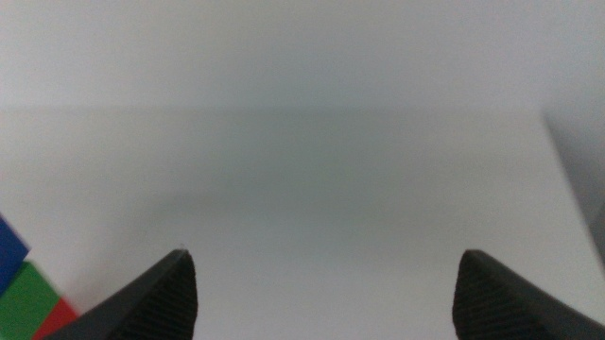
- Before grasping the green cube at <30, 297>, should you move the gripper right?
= no
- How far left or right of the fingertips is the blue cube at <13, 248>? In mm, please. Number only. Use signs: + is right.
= -215
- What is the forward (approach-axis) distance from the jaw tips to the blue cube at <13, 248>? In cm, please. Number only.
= 16.8
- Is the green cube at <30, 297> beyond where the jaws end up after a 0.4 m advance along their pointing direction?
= no
